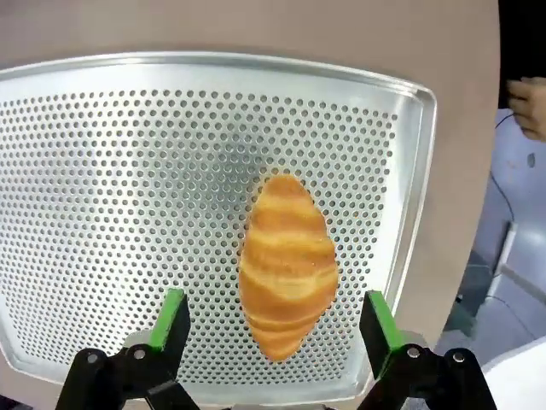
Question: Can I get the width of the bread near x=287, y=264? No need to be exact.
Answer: 6 centimeters.

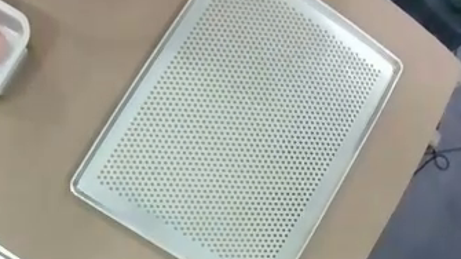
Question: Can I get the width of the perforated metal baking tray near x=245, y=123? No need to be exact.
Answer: 31 centimeters.

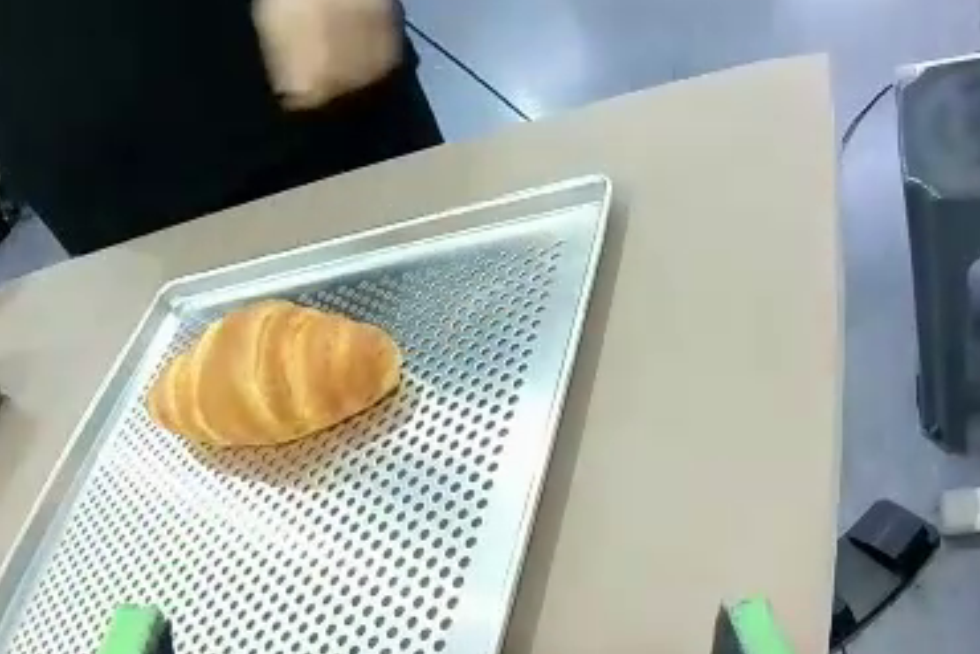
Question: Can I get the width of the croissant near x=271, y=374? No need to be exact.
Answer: 7 centimeters.

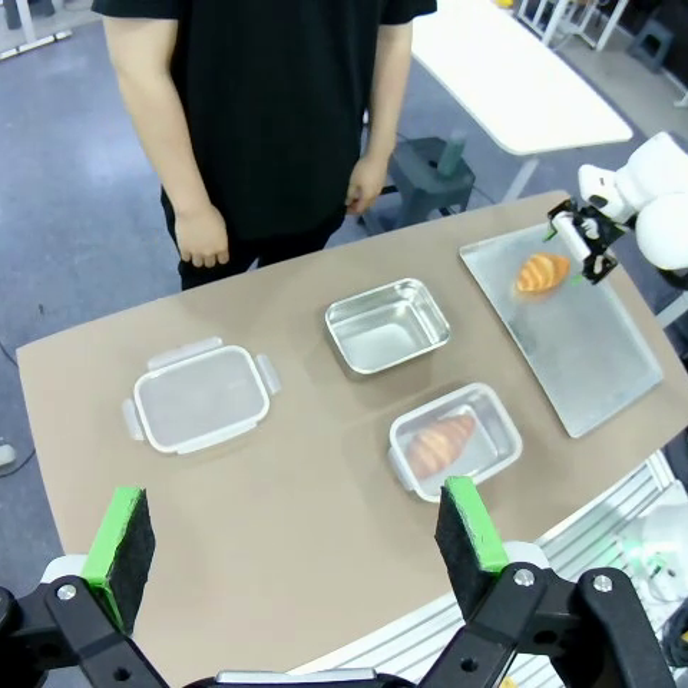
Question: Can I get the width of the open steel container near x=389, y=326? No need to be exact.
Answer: 18 centimeters.

